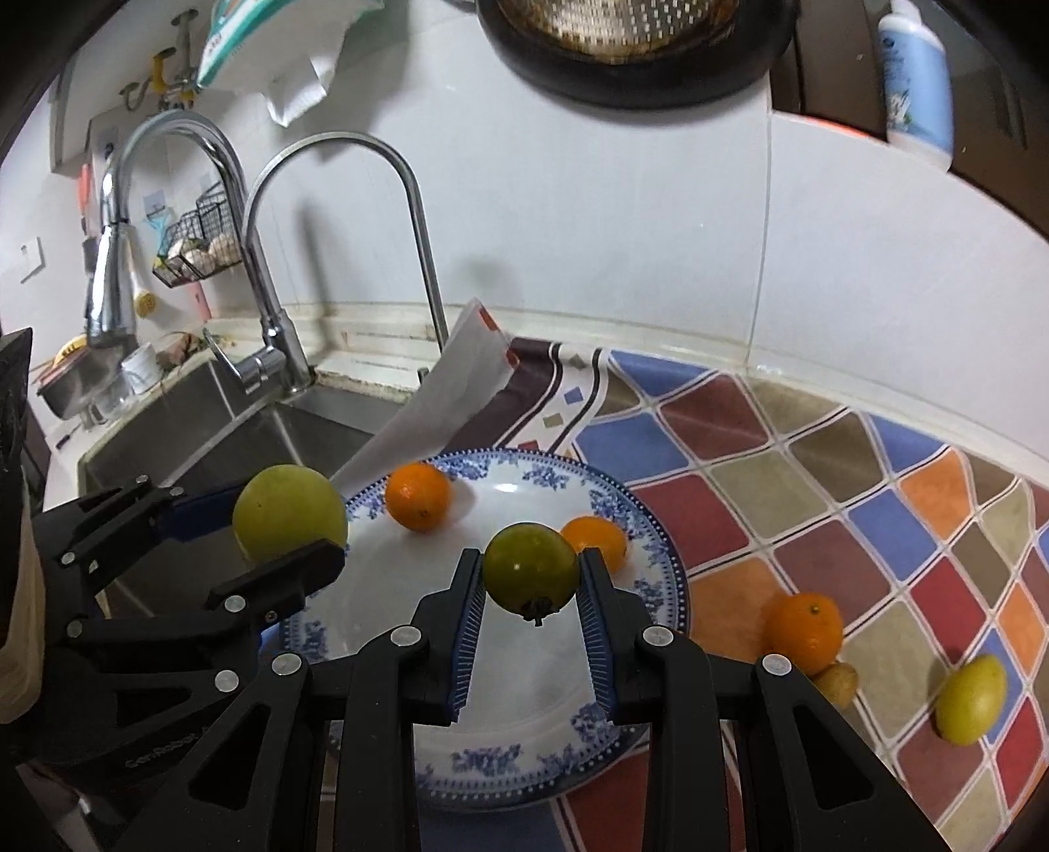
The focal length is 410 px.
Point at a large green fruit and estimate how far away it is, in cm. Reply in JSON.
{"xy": [530, 572], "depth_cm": 10.2}
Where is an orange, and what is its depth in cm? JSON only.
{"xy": [417, 489], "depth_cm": 22.6}
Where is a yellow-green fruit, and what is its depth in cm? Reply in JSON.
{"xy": [289, 507], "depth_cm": 12.8}
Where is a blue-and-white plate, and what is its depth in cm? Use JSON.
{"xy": [530, 735], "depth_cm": 14.2}
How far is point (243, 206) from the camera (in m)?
0.302
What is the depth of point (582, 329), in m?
0.341
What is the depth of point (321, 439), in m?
0.375
